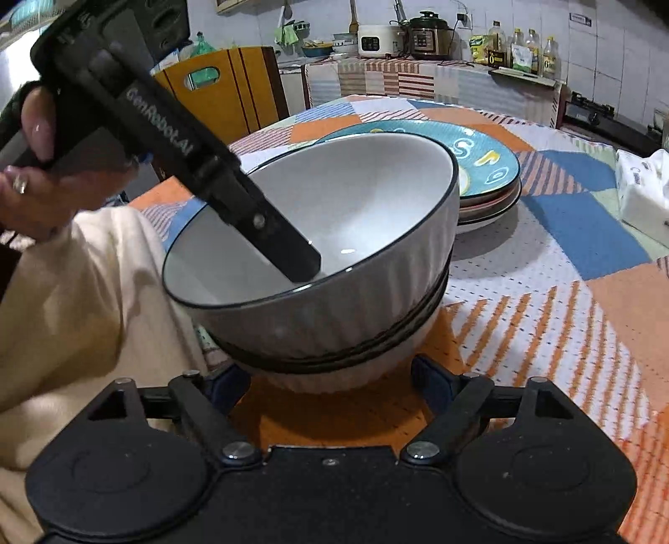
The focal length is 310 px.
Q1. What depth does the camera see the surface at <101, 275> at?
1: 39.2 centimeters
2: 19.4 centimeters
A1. 2

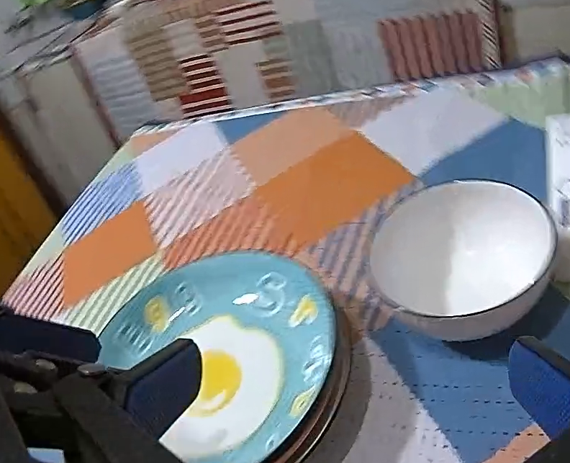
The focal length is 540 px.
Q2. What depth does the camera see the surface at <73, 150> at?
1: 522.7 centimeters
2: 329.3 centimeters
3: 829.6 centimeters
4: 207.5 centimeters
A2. 4

